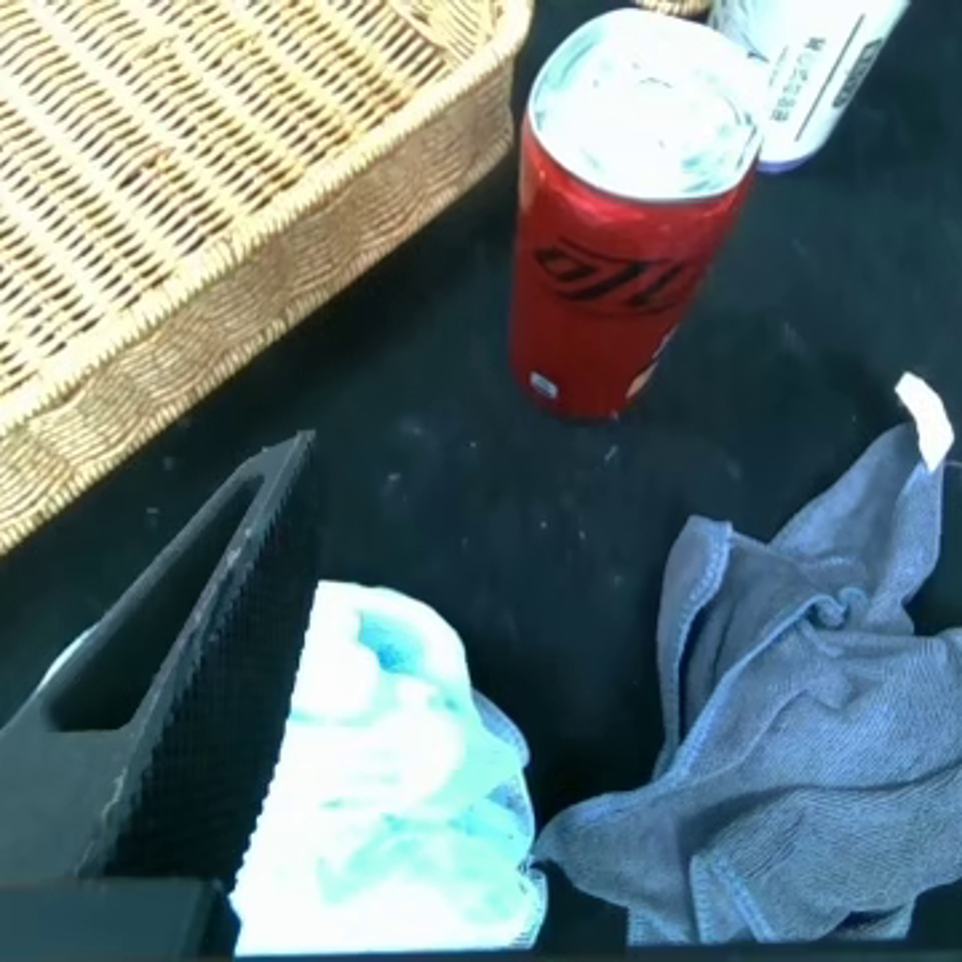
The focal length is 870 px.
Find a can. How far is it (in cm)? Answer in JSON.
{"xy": [637, 116], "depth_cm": 19.4}
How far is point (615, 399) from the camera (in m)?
0.31
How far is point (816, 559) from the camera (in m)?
0.31
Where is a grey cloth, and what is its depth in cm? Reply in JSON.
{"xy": [851, 730], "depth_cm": 26.2}
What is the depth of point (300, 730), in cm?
20.2
